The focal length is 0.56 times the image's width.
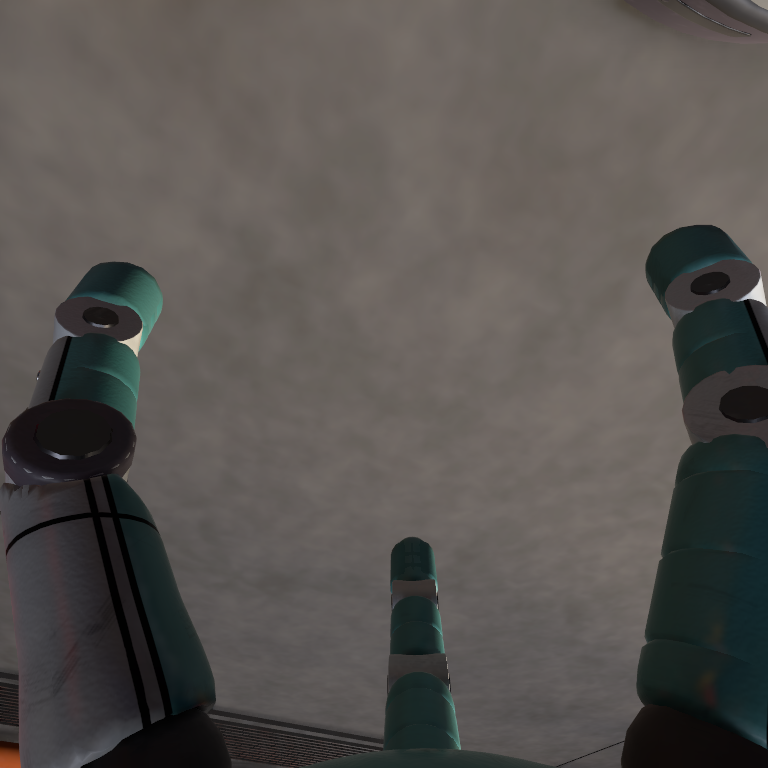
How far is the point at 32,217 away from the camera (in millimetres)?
506

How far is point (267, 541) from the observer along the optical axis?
87.7 centimetres

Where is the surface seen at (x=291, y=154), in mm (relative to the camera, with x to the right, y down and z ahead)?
(-96, -238, 463)

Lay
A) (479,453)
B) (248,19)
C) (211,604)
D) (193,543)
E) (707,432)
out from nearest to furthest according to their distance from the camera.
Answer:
(707,432)
(248,19)
(479,453)
(193,543)
(211,604)

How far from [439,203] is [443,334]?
0.548 feet

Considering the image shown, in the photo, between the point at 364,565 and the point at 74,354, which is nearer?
the point at 74,354

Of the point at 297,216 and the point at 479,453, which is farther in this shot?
the point at 479,453

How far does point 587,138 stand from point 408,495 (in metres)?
0.58

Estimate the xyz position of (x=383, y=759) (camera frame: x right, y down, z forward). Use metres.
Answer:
(0.000, 0.028, 0.033)

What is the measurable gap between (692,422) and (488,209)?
481mm

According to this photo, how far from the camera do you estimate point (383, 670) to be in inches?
48.67

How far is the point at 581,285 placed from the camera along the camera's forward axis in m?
0.55

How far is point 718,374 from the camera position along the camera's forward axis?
0.208ft

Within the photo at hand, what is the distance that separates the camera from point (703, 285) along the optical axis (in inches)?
3.02

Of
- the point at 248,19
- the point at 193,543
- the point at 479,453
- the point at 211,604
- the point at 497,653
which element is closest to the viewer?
the point at 248,19

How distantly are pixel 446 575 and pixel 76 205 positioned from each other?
2.909ft

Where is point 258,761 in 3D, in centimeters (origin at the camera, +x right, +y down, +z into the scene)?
(-47.7, 143.5, 169.4)

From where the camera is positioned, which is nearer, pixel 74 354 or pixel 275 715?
pixel 74 354

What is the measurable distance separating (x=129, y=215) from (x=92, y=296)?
0.51 meters

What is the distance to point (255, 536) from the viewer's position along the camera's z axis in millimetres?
867

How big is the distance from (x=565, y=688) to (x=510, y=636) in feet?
1.26

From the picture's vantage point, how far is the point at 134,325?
0.273 feet

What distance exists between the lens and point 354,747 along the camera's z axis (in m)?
1.58
